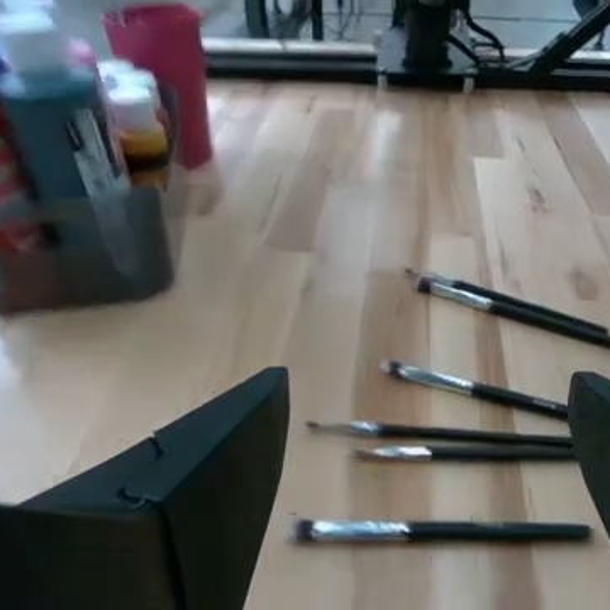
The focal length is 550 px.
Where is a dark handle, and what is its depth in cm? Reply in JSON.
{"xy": [436, 531], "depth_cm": 24.3}
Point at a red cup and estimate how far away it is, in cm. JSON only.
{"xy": [153, 31], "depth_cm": 43.1}
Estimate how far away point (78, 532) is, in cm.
4.4
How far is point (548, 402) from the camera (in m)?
0.298
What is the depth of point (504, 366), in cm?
32.7
